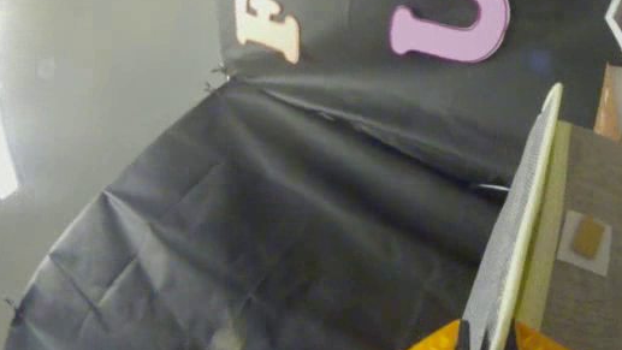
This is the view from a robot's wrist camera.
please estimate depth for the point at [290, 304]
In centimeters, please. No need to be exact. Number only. 93
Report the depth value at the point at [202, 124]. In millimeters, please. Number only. 1572
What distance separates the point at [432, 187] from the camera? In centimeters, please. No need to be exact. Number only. 114
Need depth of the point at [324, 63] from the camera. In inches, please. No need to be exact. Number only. 52
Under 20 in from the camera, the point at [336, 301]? Nope
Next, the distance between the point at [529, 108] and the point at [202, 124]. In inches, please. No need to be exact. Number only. 48
